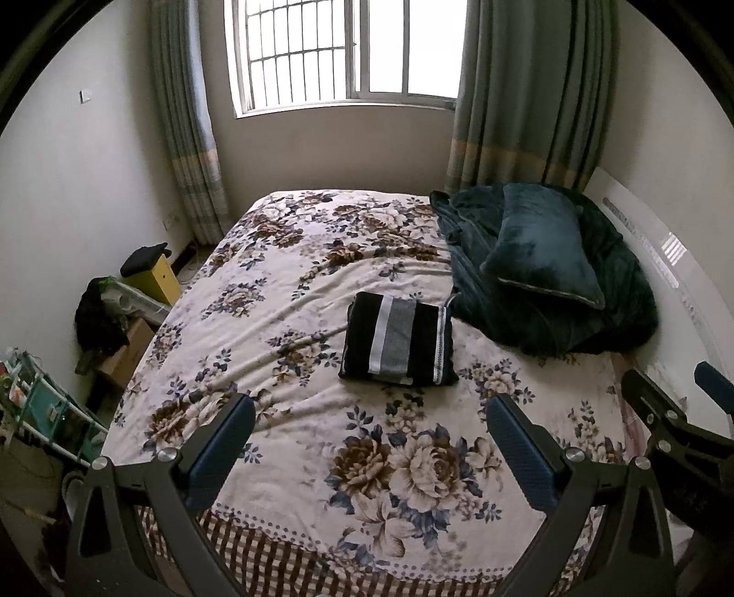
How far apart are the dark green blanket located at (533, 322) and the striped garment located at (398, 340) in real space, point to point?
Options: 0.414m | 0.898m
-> 0.414m
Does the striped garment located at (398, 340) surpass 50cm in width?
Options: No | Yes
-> No
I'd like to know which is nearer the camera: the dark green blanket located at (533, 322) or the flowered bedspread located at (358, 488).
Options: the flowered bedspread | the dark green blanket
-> the flowered bedspread
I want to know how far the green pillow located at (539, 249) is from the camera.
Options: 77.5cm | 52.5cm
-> 77.5cm
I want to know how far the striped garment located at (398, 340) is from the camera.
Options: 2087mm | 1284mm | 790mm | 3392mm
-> 790mm
